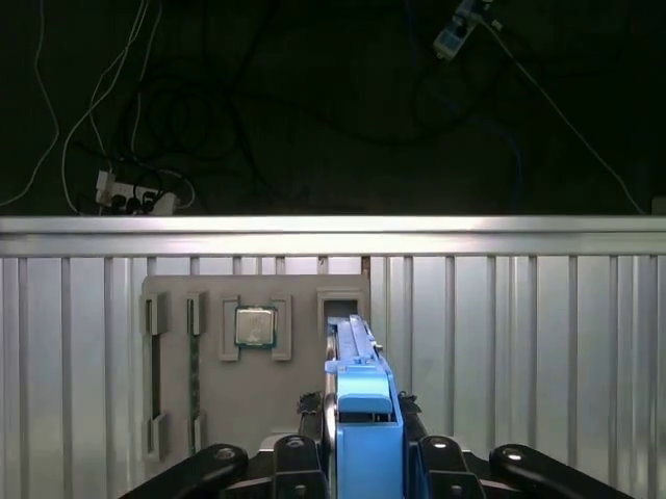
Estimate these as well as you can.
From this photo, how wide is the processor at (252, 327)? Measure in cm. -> Around 3.6 cm.
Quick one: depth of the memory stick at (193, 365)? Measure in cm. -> Around 35.5 cm.
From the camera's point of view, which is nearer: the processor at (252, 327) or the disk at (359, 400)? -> The disk.
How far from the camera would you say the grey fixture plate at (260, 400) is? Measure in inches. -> Around 14.7 in.
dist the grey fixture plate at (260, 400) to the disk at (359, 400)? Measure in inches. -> Around 10.3 in.
